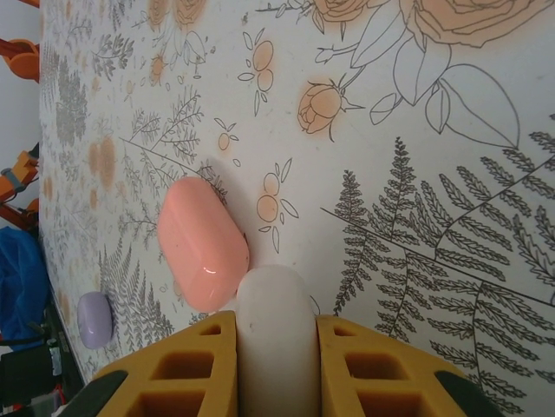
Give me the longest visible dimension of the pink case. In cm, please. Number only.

5.8

